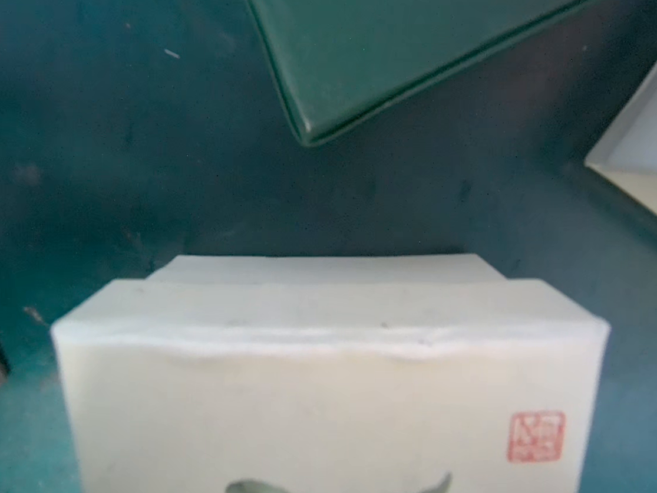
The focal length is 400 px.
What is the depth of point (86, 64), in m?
0.10
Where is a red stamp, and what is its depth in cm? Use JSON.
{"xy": [536, 427], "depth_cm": 6.9}
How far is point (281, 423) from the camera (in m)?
0.07
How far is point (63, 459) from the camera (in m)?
0.13
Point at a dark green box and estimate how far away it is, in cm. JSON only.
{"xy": [379, 9], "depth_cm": 6.8}
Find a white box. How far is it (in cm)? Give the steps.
Pixel: (332, 420)
Opposite edges: (76, 446), (585, 446)
Apparent size = 585 - 76 = 509 px
Actual size ~ 8.9 cm
Depth = focal length * actual size / apparent size = 400 * 8.9 / 509 = 7.0 cm
